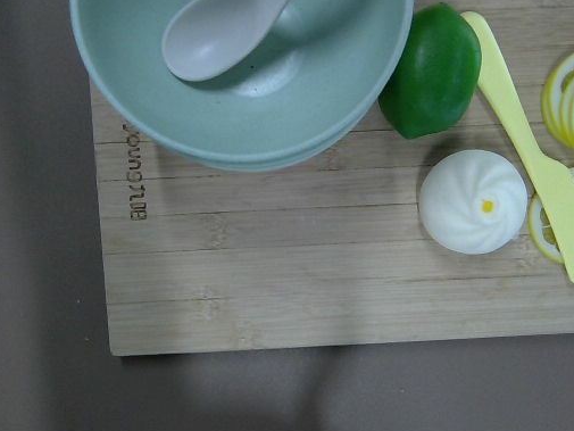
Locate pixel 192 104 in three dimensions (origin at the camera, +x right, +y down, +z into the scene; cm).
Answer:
(-4.4, -5.3, 24.7)

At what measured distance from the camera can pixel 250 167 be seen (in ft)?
0.692

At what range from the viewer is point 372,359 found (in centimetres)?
33.3

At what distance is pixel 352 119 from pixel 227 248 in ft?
0.466

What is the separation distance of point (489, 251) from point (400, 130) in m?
0.087

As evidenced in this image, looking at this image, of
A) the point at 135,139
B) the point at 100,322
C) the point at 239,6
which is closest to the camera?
the point at 239,6

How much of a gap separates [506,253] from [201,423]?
0.218 m

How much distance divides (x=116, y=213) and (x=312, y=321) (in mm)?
135

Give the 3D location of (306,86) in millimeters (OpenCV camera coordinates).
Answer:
(9, -62, 253)

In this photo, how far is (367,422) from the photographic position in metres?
0.336

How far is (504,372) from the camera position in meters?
0.333

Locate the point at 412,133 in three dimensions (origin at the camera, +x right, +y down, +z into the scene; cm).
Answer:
(6.7, -4.4, 28.2)

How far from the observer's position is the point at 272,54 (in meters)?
0.259

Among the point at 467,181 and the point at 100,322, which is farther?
the point at 100,322

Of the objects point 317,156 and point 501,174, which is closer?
point 501,174

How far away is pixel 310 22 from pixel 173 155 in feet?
0.370

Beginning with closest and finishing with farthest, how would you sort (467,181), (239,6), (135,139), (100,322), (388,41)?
(388,41)
(239,6)
(467,181)
(135,139)
(100,322)

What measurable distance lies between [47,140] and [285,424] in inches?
9.20

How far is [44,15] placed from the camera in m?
0.320

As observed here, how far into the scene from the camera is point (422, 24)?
268 millimetres

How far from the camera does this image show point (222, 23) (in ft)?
0.801

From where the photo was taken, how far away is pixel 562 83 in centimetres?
30.4

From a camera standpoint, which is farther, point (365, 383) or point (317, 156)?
point (365, 383)
